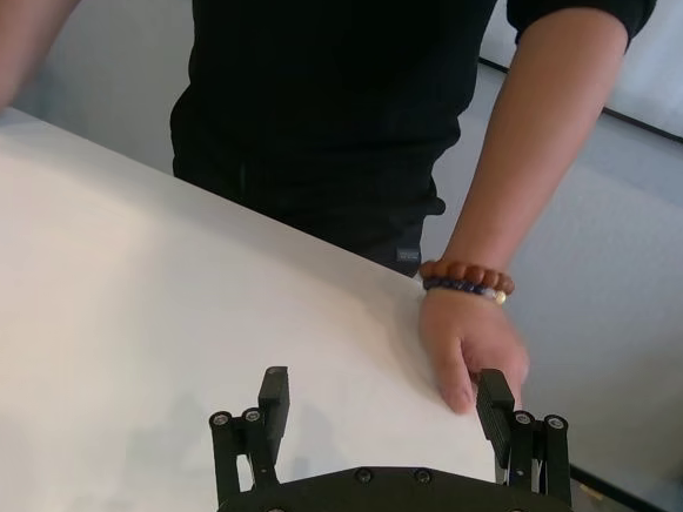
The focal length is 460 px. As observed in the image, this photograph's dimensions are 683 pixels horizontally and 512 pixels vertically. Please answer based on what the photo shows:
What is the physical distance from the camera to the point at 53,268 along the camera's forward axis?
30.3 cm

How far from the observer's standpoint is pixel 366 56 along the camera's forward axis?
40.1cm

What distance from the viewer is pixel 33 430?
0.709ft

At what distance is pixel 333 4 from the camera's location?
0.38 metres

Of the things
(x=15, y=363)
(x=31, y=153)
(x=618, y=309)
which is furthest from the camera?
(x=618, y=309)

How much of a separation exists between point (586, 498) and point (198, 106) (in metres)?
1.34

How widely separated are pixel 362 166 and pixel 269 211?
117 mm

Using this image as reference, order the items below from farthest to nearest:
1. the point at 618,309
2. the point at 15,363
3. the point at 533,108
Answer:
the point at 618,309
the point at 533,108
the point at 15,363

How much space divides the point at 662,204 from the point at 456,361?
0.80 metres

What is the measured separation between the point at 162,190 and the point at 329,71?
0.18 metres

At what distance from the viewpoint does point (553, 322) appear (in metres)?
1.06

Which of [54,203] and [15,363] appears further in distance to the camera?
[54,203]

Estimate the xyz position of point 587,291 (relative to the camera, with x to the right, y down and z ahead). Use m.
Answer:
(0.542, 0.079, 1.002)

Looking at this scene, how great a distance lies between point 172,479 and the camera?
21.5cm

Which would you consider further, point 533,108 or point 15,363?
point 533,108

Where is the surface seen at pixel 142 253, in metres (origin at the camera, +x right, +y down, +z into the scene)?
(-0.144, -0.002, 0.340)

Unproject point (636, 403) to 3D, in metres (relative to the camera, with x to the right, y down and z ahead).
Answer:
(0.724, 0.362, 1.105)

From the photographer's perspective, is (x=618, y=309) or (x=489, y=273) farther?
(x=618, y=309)

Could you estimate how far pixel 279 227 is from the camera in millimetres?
423

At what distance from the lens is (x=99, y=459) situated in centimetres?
21.4

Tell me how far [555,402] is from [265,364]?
3.604 ft

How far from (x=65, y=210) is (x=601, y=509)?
4.664ft

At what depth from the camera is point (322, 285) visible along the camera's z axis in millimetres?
370
